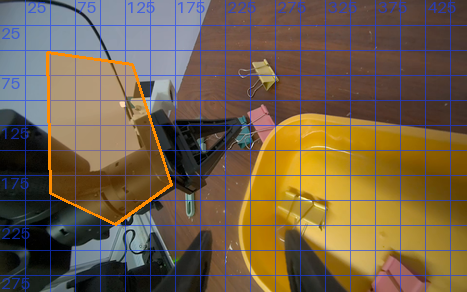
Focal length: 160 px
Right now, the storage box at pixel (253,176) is 9.8cm from the gripper tips.
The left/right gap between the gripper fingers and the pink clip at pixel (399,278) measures 13.6cm right.
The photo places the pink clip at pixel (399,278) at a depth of 13.9cm.
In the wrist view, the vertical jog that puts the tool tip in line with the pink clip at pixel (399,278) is 6.8cm down.
